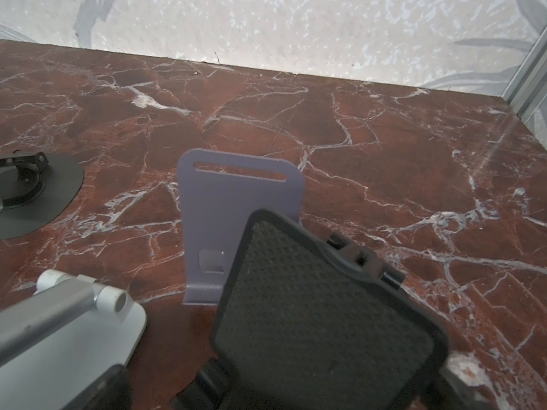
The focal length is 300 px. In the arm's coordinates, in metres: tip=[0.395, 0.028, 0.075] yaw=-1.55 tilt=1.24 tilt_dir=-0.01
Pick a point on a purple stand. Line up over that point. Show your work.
Purple stand: at (236, 209)
Spot straight below the gripper: (264, 403)
Error right in the picture ≈ -0.017 m
Error up in the picture ≈ 0.069 m
Picture right, in the arm's axes = (cos(yaw), sin(yaw)) = (cos(-1.55), sin(-1.55)) = (0.021, -1.000)
Picture up, in the arm's axes = (-sin(yaw), cos(yaw)) = (1.000, 0.021)
Move = error right · picture right + error up · picture up = -0.017 · (0.021, -1.000) + 0.069 · (1.000, 0.021) = (0.069, 0.018) m
Target = tip + move = (0.395, 0.028) + (0.069, 0.018) = (0.464, 0.046) m
Distance to move = √(0.069² + 0.018²) = 0.071 m
Lined up before moving (within 0.02 m)? 0.071 ≥ 0.02, so no
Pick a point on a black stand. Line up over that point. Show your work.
Black stand: at (318, 309)
Spot straight below the gripper: (264, 403)
Error right in the picture ≈ 0.014 m
Error up in the picture ≈ 0.016 m
Picture right, in the arm's axes = (cos(yaw), sin(yaw)) = (cos(-1.55), sin(-1.55)) = (0.021, -1.000)
Picture up, in the arm's axes = (-sin(yaw), cos(yaw)) = (1.000, 0.021)
Move = error right · picture right + error up · picture up = 0.014 · (0.021, -1.000) + 0.016 · (1.000, 0.021) = (0.016, -0.014) m
Target = tip + move = (0.395, 0.028) + (0.016, -0.014) = (0.411, 0.014) m
Distance to move = √(0.016² + (-0.014)²) = 0.021 m
Lined up before moving (within 0.02 m)? 0.021 ≥ 0.02, so no
